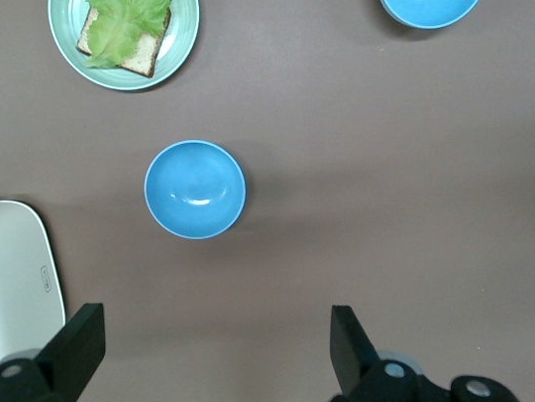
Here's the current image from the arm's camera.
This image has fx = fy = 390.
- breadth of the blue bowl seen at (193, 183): 0.135 metres
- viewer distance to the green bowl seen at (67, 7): 0.512 metres
